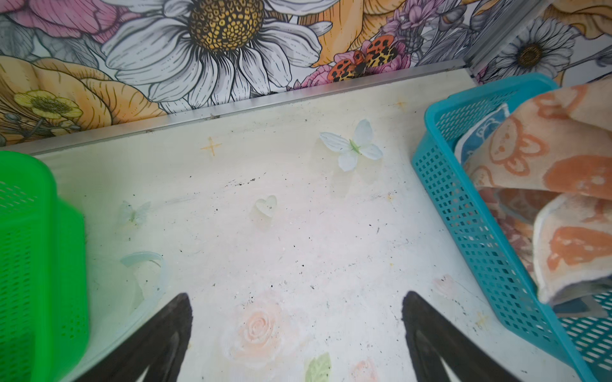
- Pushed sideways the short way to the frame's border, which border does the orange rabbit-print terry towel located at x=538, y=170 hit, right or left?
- right
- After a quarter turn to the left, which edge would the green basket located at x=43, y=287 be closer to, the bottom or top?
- bottom
